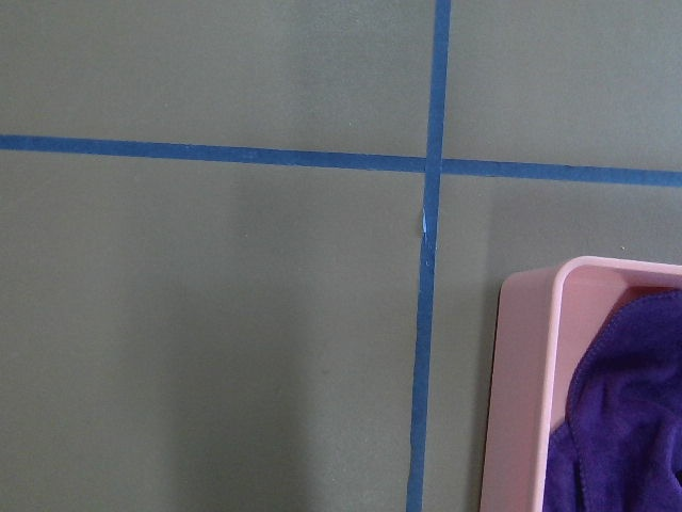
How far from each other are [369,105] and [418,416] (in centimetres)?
20.5

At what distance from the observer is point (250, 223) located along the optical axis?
0.321m

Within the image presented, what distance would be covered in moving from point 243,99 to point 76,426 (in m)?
0.240

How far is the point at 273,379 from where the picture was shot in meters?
0.322

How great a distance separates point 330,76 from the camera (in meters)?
0.322

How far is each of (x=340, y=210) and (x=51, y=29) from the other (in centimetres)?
22.5

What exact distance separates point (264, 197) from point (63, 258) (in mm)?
138

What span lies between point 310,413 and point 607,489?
0.188m

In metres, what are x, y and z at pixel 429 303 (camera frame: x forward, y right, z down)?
(0.321, 0.057, 0.032)

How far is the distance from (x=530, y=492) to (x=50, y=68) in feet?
1.239

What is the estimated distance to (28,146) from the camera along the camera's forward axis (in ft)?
1.058

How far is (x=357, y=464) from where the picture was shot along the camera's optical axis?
0.321 m

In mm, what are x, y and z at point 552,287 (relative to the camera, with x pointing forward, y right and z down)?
(221, 94, 15)

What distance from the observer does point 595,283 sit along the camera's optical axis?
316 mm

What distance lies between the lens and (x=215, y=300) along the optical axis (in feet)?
1.054

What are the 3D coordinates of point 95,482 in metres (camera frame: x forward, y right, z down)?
(0.322, -0.162, 0.150)

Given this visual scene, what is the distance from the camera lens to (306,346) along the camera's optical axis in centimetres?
32.1

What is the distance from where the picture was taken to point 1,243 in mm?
322
